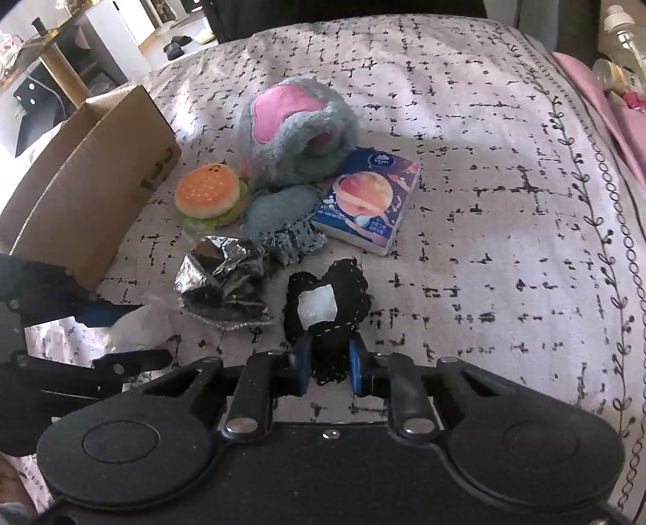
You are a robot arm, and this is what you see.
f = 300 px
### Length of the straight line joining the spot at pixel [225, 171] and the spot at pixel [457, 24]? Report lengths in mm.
404 mm.

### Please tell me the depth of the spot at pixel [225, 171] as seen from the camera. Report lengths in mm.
215 mm.

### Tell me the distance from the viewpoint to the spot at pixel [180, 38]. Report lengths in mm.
1479 mm.

